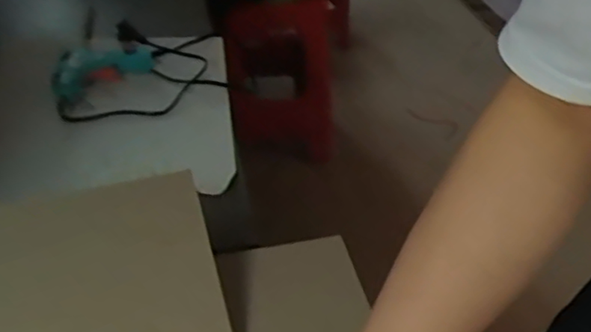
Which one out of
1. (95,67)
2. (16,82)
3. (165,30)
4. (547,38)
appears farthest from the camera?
(165,30)

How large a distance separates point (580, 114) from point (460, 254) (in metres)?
0.097

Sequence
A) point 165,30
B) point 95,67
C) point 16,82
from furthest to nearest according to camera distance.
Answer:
point 165,30 → point 95,67 → point 16,82

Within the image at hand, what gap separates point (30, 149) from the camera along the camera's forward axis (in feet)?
2.225

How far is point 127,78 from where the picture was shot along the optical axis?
2.521 ft

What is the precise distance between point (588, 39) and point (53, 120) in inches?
22.72

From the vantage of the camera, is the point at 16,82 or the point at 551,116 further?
the point at 16,82

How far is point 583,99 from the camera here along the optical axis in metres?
0.303

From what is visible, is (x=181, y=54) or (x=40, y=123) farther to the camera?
(x=181, y=54)

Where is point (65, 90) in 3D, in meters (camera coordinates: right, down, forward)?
(-0.273, -0.089, 0.699)

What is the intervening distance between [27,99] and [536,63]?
21.74 inches

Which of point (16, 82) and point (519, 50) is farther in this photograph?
point (16, 82)

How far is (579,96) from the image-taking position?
302 mm

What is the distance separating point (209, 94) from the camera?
0.734m

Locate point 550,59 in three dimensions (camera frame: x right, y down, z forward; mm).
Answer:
(127, -53, 294)

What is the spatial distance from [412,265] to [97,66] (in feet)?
1.857

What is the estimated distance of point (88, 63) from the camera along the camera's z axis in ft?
2.463

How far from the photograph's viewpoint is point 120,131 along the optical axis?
2.303 feet

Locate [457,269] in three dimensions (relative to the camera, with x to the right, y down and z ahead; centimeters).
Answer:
(8.3, 5.3, 30.3)

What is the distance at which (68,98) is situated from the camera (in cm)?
70.0

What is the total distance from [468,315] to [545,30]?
148 mm

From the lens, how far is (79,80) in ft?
2.344

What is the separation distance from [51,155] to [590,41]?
1.952 ft
